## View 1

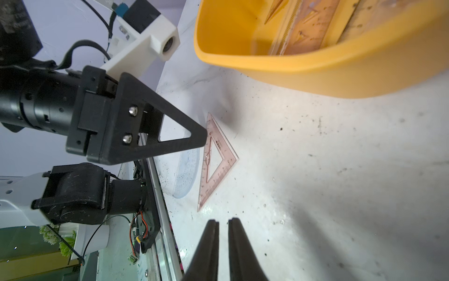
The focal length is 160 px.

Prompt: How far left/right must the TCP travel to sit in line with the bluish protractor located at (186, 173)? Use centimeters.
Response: Left: 6 cm.

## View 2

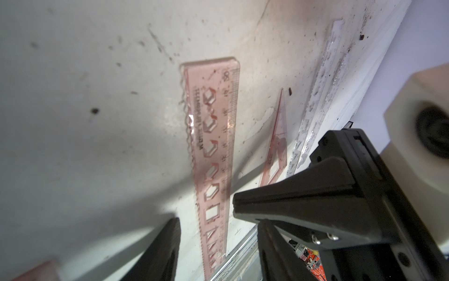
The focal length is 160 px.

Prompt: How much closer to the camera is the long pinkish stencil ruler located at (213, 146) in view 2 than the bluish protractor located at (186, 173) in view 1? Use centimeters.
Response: 15 cm.

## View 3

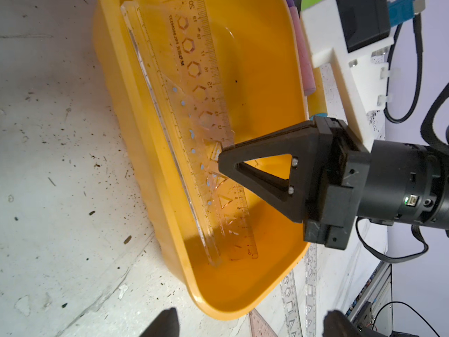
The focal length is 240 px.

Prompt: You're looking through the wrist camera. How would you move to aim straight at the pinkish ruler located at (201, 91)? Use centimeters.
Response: Left: 5 cm, then up: 7 cm.

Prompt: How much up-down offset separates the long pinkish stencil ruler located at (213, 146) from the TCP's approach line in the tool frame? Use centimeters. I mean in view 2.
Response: Up: 4 cm.

